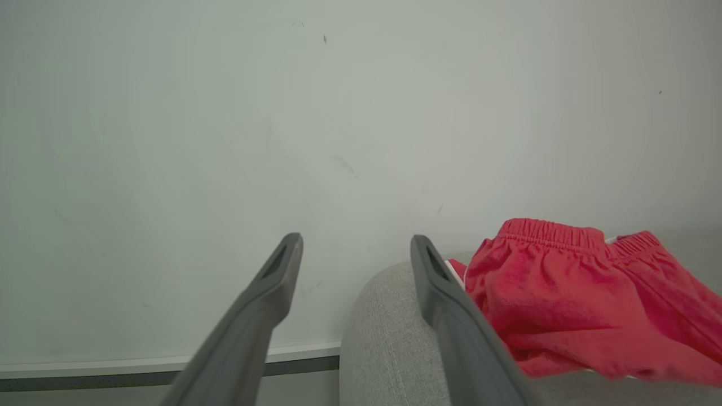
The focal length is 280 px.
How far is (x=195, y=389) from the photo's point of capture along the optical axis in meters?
0.05

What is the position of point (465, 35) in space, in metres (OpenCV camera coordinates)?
(0.142, -0.253, 0.361)

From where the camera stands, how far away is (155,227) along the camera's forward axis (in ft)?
1.35

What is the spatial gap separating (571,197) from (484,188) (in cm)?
16.8

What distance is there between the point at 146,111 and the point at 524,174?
561mm

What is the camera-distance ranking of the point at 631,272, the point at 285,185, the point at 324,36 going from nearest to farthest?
the point at 631,272 → the point at 324,36 → the point at 285,185

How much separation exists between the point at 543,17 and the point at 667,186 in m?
0.41

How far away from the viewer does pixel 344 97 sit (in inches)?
14.76

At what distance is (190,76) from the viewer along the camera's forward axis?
1.120 feet

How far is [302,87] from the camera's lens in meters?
0.36

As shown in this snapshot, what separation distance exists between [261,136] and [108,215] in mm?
257

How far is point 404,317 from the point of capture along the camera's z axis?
0.838 feet

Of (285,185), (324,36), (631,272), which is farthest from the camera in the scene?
(285,185)

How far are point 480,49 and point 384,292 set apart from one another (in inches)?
13.76

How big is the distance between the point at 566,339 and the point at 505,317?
0.03 meters

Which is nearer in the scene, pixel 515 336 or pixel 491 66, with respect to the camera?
pixel 515 336

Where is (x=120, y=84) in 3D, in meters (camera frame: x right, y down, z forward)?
(-0.299, -0.177, 0.333)

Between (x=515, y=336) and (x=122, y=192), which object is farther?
(x=122, y=192)

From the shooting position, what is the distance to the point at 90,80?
1.071ft

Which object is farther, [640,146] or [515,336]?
[640,146]

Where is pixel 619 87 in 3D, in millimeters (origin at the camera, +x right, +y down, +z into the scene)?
(402, -214, 405)

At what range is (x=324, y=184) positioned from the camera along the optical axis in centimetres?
41.9

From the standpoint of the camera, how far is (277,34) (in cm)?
33.7
